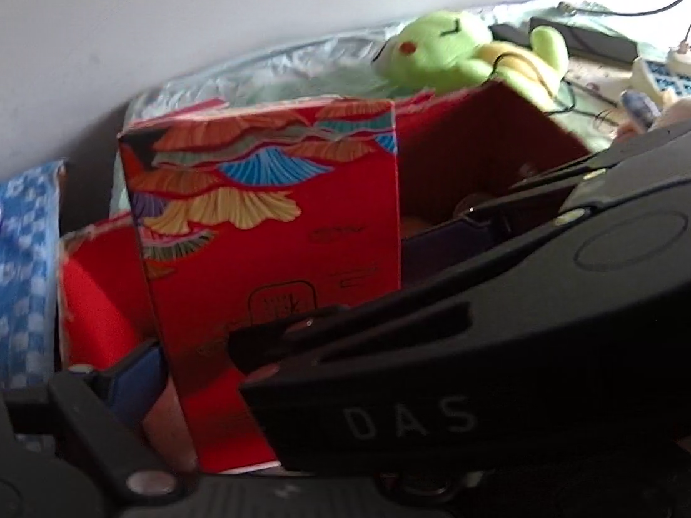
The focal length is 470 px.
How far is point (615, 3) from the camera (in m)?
0.606
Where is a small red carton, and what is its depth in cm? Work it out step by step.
Pixel: (264, 211)
Edges: (152, 302), (399, 256)
Span in pixels = √((399 − 152)² + (302 − 256)²) = 251 px
Real span ≈ 7.5 cm
Distance from the camera = focal length × real span ÷ span in pixels = 470 × 7.5 ÷ 251 = 14.0 cm
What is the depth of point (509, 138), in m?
0.279
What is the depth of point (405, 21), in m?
0.592
